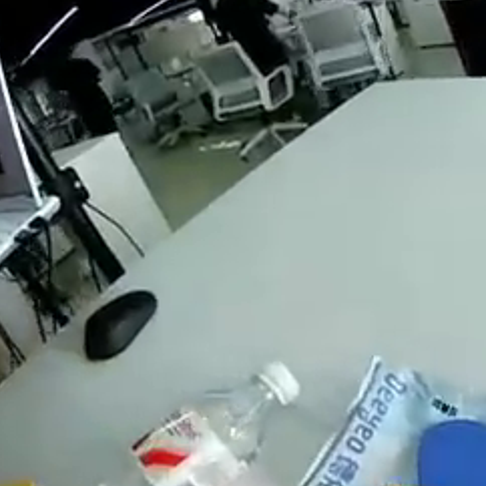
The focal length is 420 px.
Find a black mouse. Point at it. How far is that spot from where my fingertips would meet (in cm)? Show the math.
Where the fingertips would meet: pixel (237, 474), depth ≈ 12.8 cm
Black mouse: pixel (111, 326), depth ≈ 44.2 cm
Ahead = object depth - fingertip depth = 44.2 - 12.8 = 31.4 cm
Right of the fingertips ≈ -10.7 cm
Down from the fingertips ≈ -3.0 cm
Straight-line distance = √(ahead² + right² + down²) = √(31.4² + (-10.7)² + (-3.0)²) = 33.3 cm
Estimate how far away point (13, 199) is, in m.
0.521
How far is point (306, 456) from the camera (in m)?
0.259
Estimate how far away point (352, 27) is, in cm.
220.4
